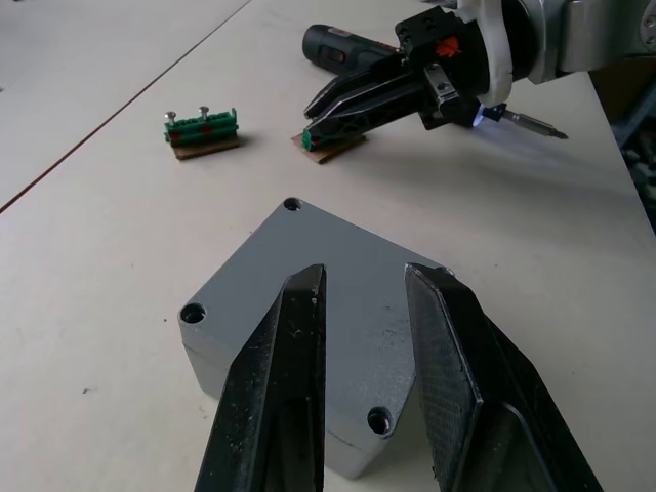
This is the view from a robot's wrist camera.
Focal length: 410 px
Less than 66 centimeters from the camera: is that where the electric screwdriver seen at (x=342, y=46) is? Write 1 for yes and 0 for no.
1
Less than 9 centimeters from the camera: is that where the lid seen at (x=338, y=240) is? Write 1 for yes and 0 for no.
0
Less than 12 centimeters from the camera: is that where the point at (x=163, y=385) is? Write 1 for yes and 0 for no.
0
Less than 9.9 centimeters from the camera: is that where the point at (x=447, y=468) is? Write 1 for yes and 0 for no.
1
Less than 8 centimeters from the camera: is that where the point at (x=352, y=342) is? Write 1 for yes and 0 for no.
0
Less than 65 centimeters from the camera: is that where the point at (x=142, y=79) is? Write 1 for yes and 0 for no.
1
